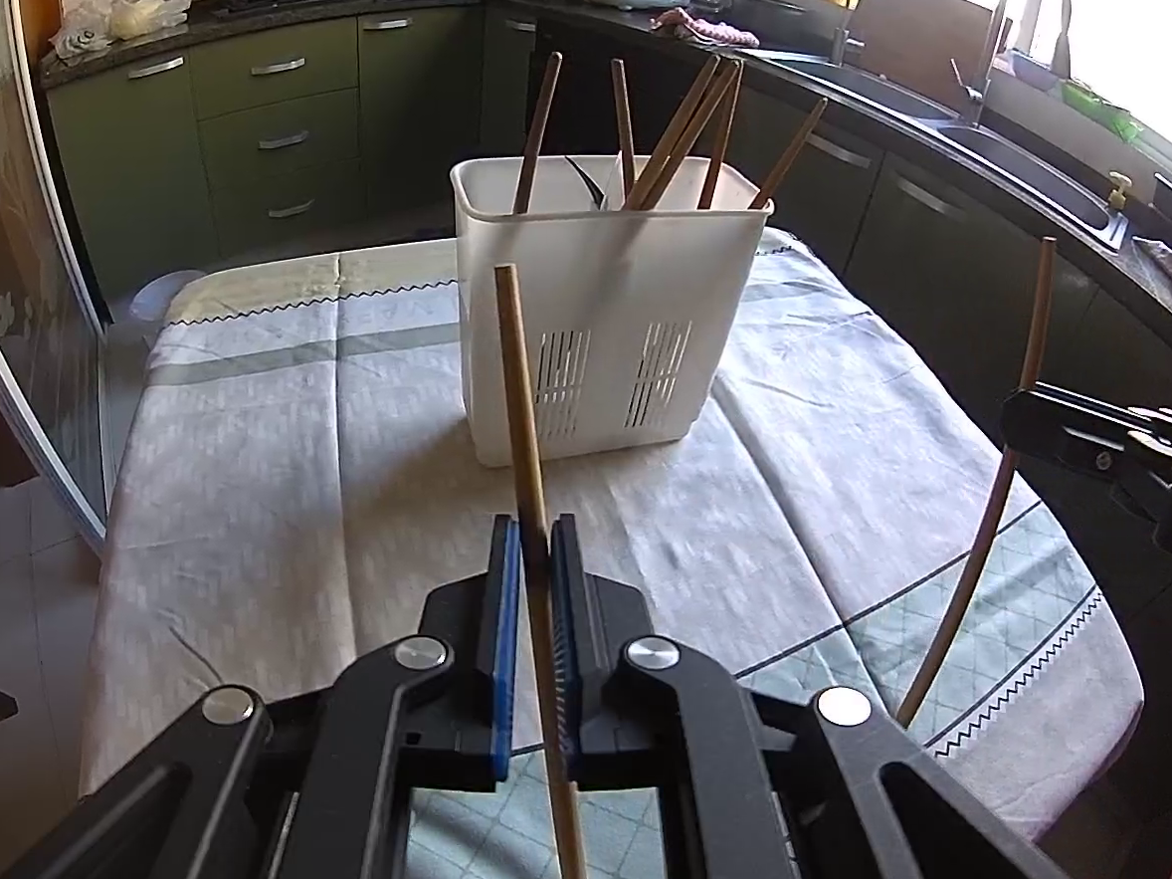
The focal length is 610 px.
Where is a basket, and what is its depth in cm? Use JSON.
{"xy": [627, 302], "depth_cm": 27.7}
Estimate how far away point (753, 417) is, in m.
0.383
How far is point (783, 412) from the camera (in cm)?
39.0
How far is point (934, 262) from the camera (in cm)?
79.1
